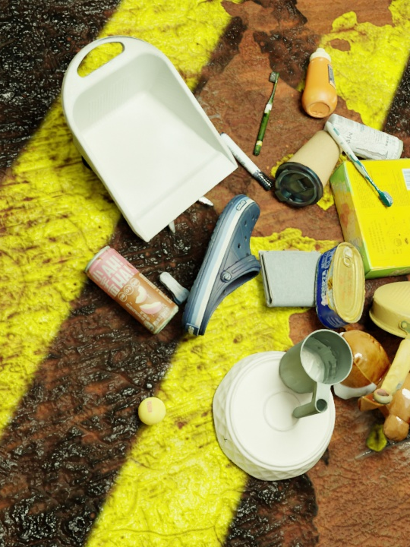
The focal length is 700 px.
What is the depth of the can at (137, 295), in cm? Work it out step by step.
Edges: (94, 256), (168, 322)
True size parallel to the image plane ≈ 15.3 cm
Apparent size = √((168 − 94)² + (322 − 256)²) = 99 px
Distance from the camera = focal length × true size ÷ apparent size = 700 × 15.3 ÷ 99 = 108.2 cm
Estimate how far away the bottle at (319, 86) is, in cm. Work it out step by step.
Edges: (319, 47), (319, 118)
True size parallel to the image plane ≈ 13.5 cm
Apparent size = 118 − 47 = 71 px
Distance from the camera = focal length × true size ÷ apparent size = 700 × 13.5 ÷ 71 = 133.1 cm
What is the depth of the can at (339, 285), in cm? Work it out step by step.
Edges: (341, 243), (340, 327)
True size parallel to the image plane ≈ 14.3 cm
Apparent size = √((341 − 340)² + (327 − 243)²) = 84 px
Distance from the camera = focal length × true size ÷ apparent size = 700 × 14.3 ÷ 84 = 119.2 cm
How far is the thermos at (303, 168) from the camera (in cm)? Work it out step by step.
Edges: (279, 200), (338, 146)
True size parallel to the image plane ≈ 14.3 cm
Apparent size = √((338 − 279)² + (200 − 146)²) = 80 px
Distance from the camera = focal length × true size ÷ apparent size = 700 × 14.3 ÷ 80 = 125.1 cm
